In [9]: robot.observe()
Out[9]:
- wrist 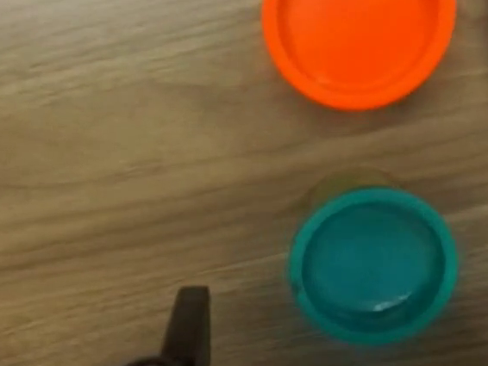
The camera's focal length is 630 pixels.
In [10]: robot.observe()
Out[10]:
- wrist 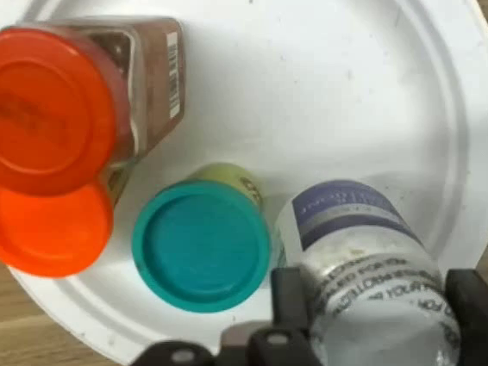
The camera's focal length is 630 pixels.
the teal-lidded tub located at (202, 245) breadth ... 49 mm
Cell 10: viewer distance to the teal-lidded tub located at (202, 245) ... 229 mm
